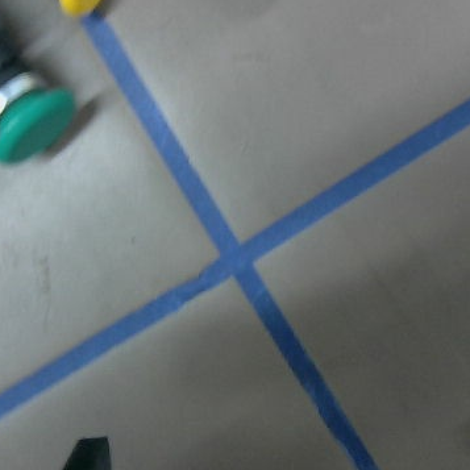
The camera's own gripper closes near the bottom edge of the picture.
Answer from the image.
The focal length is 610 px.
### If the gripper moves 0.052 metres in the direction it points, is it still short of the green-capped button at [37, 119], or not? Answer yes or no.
Yes.

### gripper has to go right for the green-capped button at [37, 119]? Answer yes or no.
No.

